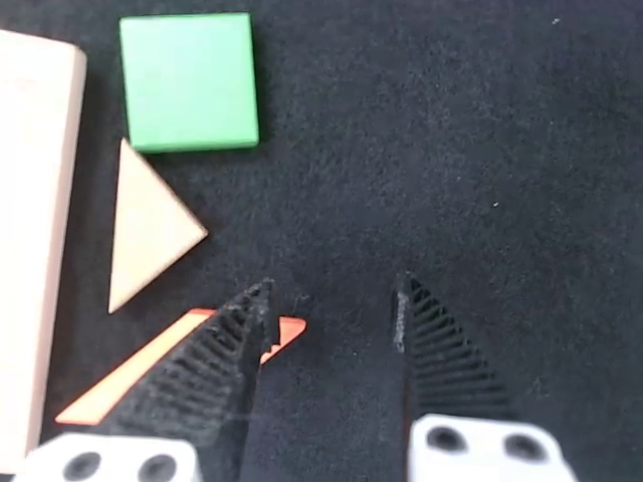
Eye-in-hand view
The point at (x=80, y=358) sits 13.8 centimeters from the camera.
From where the picture was taken, the point at (x=101, y=204) is about 13.6 centimeters away.
The distance between the camera and the point at (x=37, y=93) comes out to 12.6 centimeters.
In camera coordinates, the point at (x=354, y=149) has a depth of 14.4 centimeters.
The picture puts the point at (x=534, y=374) at a depth of 15.6 centimeters.
From the look of it, the point at (x=473, y=38) is 14.7 centimeters from the camera.
